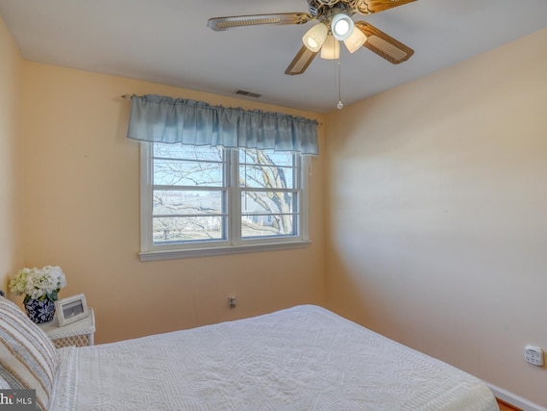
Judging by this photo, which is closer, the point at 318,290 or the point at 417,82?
the point at 417,82

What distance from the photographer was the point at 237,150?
3.10 meters

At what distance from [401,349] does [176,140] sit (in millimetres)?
2250

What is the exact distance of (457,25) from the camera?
1.82m

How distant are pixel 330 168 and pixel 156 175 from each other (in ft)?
6.02

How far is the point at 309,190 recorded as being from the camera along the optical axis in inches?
138

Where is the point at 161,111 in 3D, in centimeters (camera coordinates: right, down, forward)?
(-94, -79, 263)

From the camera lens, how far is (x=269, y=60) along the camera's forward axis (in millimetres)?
2247

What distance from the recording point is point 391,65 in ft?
7.63

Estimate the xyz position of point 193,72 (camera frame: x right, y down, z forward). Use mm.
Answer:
(-627, -1043, 2464)

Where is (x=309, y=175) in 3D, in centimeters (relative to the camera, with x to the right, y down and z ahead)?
(40, -33, 350)

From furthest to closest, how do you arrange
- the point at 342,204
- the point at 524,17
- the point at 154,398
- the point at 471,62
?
1. the point at 342,204
2. the point at 471,62
3. the point at 524,17
4. the point at 154,398

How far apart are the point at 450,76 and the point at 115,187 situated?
2757 mm

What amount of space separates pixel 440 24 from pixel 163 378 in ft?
7.64

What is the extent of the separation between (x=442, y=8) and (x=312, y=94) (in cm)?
140

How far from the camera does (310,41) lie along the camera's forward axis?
59.1 inches

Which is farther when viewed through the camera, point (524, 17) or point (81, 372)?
point (524, 17)

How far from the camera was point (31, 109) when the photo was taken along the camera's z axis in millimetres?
2295

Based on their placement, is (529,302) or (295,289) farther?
(295,289)

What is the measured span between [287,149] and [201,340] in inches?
83.2

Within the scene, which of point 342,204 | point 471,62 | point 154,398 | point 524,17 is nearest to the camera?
point 154,398

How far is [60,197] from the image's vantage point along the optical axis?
2.38m

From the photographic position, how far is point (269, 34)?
1912 millimetres
